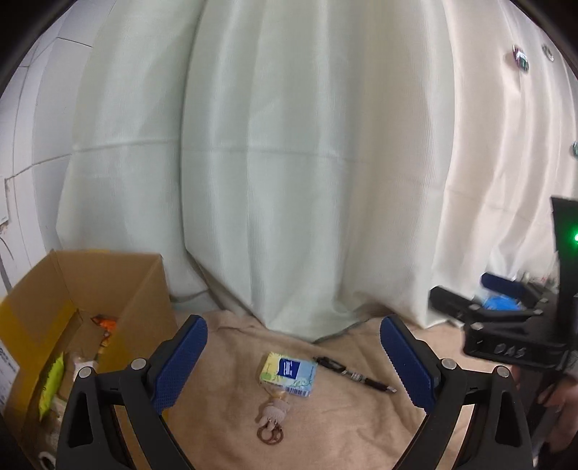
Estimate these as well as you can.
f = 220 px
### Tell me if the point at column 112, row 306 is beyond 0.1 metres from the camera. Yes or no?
Yes.

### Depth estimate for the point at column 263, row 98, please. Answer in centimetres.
About 21.6 centimetres.

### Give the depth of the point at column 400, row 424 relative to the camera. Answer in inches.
About 8.3 inches.

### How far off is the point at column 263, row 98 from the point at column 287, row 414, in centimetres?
About 39.3 centimetres.

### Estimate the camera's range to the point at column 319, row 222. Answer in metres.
About 0.331 metres.

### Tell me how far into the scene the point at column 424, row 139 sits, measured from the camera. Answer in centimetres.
About 21.2 centimetres.

